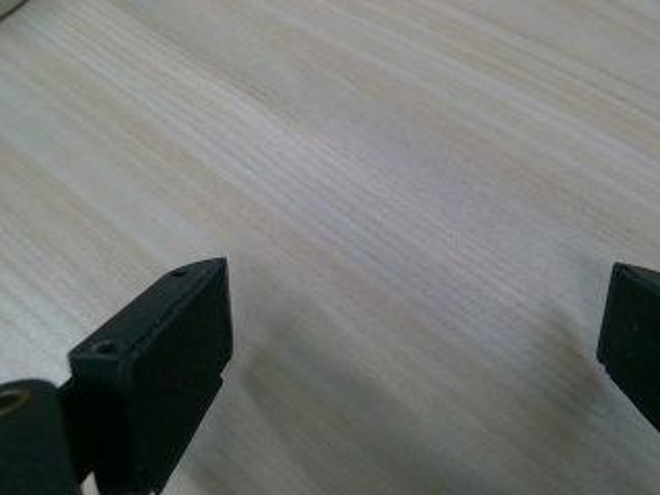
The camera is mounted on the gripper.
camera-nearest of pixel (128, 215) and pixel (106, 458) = pixel (106, 458)
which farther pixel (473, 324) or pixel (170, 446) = pixel (473, 324)
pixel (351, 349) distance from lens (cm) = 10.6
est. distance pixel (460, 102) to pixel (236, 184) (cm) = 6.8
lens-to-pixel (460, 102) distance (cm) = 12.7
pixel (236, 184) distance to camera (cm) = 12.4
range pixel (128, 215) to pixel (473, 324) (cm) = 9.4
